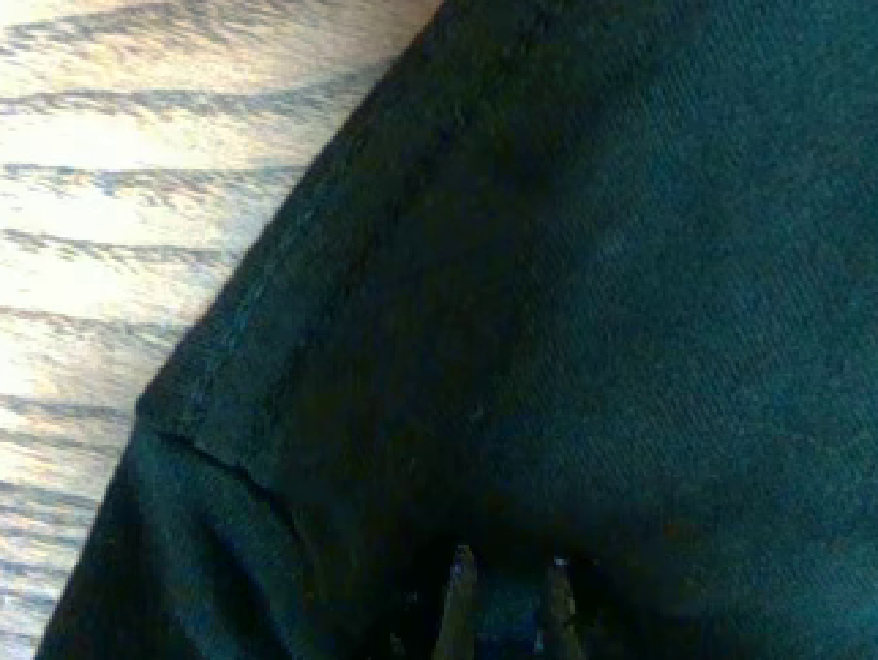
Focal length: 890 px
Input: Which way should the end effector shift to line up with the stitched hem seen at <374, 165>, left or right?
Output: left
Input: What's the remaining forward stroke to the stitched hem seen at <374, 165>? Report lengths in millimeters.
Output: 14 mm
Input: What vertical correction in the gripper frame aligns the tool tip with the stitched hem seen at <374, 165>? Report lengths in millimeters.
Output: 43 mm up
